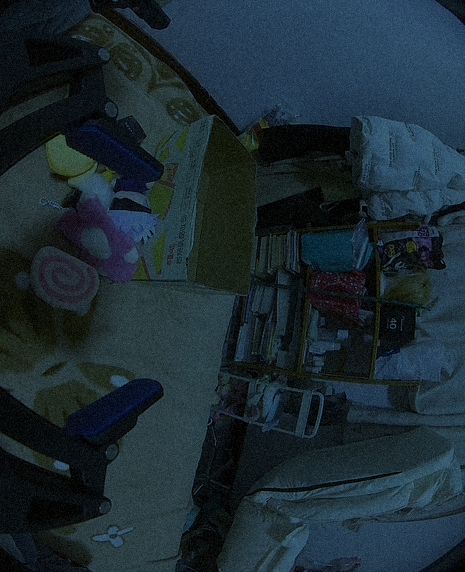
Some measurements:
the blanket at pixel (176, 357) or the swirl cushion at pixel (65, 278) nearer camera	swirl cushion
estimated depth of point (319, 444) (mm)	979
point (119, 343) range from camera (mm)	291
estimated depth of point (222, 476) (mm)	1164
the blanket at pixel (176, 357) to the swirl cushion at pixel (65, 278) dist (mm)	244
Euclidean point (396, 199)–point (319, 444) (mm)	1235
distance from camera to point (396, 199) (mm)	711
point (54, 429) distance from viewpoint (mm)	41
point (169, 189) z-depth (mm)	278
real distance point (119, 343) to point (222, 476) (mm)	1473
